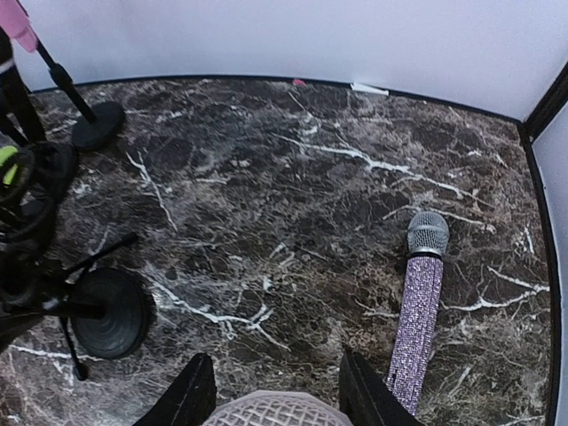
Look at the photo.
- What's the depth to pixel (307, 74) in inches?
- 19.1 inches
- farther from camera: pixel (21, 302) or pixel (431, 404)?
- pixel (431, 404)
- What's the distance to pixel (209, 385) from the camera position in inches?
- 2.9 inches
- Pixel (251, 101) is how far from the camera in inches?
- 17.8 inches
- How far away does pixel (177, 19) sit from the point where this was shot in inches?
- 15.9 inches
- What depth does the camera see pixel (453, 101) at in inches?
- 17.8 inches
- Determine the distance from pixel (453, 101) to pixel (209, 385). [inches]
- 22.1 inches
